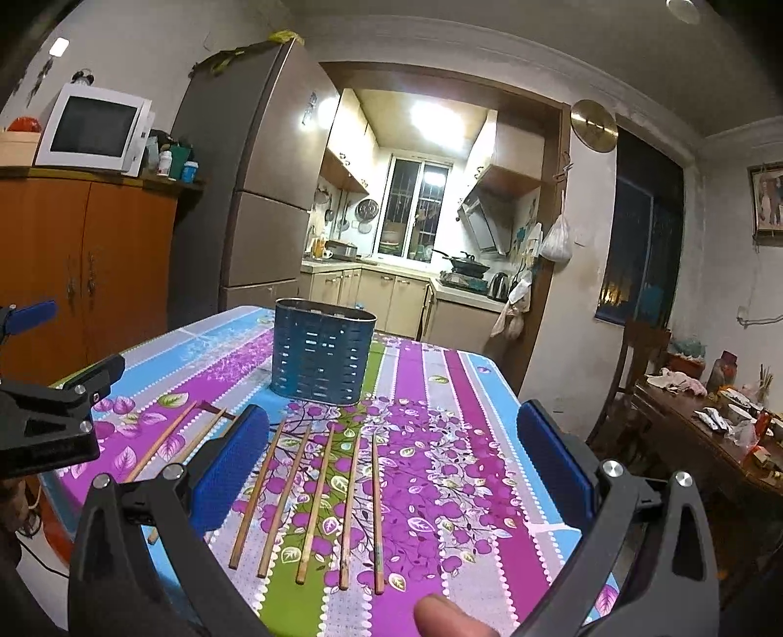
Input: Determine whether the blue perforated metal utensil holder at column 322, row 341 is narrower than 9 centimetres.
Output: No
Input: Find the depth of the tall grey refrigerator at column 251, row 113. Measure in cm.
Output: 83.5 centimetres
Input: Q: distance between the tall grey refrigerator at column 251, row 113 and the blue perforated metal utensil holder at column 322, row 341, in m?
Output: 1.016 metres
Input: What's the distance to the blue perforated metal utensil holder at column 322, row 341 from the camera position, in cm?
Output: 42.2 centimetres
